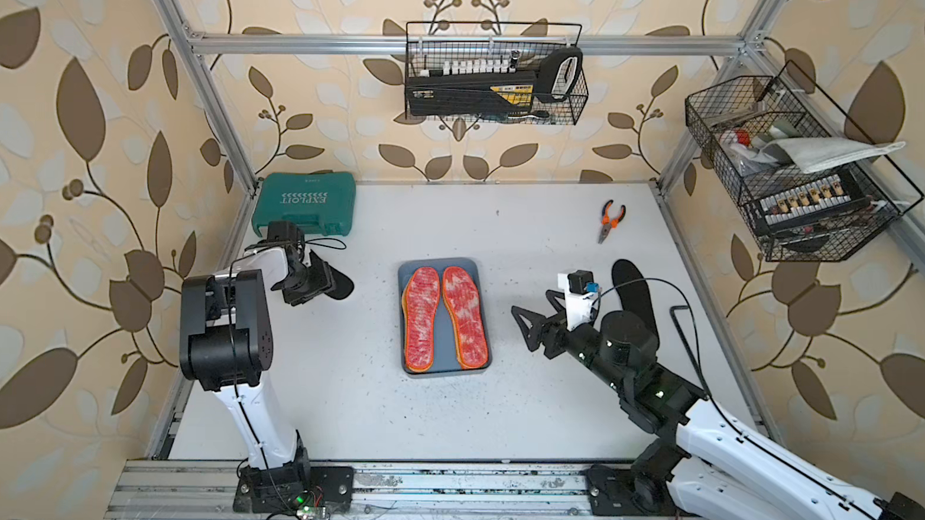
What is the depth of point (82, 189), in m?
0.683
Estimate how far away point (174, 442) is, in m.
0.813
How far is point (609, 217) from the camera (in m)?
1.145
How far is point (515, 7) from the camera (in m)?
0.884
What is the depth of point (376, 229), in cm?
112.1
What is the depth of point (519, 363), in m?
0.902
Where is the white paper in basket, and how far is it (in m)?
(808, 153), 0.653 m
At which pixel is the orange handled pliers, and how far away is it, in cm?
(607, 222), 113.1 cm
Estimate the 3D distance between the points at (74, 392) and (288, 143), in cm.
70.6
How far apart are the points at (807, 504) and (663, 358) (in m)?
0.201
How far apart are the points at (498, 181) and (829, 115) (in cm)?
71.0
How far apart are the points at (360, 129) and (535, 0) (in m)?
0.507
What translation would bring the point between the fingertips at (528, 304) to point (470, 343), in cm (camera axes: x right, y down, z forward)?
-9.4, 10.3, 12.4
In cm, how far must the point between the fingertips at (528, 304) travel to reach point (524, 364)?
18.8
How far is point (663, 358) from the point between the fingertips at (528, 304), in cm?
23.0
